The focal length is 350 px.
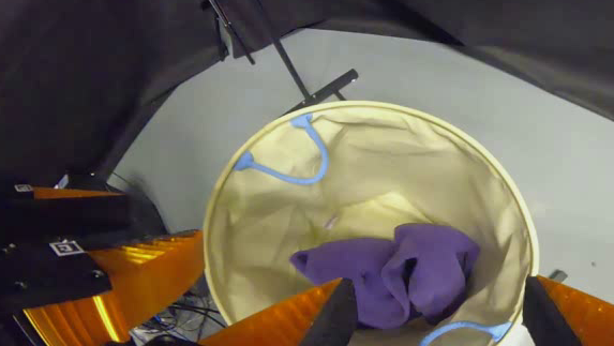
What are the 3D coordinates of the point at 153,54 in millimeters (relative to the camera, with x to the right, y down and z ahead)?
(-648, -480, 1200)

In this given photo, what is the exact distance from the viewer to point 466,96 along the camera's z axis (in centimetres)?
79.5

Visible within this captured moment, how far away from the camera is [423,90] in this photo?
85.1 cm

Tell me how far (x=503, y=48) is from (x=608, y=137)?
38.7cm

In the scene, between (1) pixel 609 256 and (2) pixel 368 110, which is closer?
(2) pixel 368 110

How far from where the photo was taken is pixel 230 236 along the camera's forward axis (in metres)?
0.415

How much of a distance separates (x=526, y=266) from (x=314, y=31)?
1.058 m

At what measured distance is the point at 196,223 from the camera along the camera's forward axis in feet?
3.423

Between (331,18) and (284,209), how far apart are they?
82.7cm

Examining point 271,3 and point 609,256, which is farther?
point 271,3

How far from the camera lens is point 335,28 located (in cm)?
103.5

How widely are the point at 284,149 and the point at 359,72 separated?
62.5 centimetres

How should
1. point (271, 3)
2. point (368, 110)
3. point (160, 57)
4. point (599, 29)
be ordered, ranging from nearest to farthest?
point (368, 110) < point (599, 29) < point (271, 3) < point (160, 57)

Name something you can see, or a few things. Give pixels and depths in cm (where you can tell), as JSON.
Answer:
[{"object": "hamper", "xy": [252, 228], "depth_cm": 44.4}, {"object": "purple garment", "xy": [397, 271]}]

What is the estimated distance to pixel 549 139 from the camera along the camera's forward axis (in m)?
0.671

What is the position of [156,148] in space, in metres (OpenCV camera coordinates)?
(-0.588, -0.086, 1.236)

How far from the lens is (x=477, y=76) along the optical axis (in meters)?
0.801

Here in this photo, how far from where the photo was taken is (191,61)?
1.263 meters
